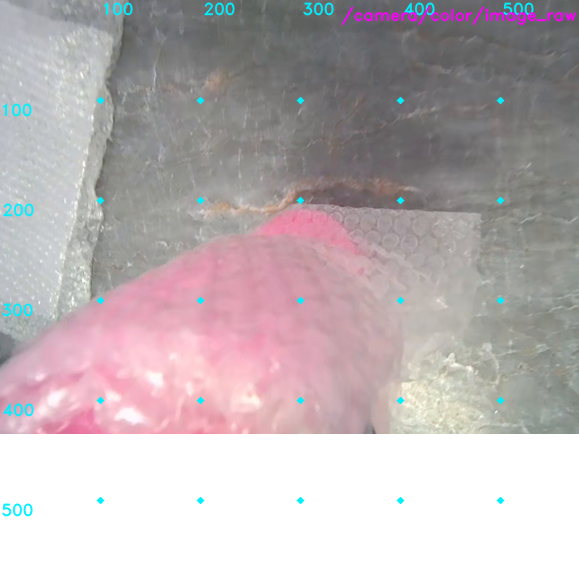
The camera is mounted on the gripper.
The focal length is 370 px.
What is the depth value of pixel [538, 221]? Estimated at 0.227 meters.
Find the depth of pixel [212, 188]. Roughly 0.318 meters from the viewpoint.
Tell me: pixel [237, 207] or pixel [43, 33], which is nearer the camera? Pixel [237, 207], I think.
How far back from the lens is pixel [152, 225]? 0.342 meters from the camera.
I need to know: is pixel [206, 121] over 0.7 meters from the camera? no
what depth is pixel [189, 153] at Close to 0.325 meters.
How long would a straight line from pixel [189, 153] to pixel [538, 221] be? It's about 0.271 meters.
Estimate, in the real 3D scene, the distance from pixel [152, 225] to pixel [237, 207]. I'd say 0.087 meters.
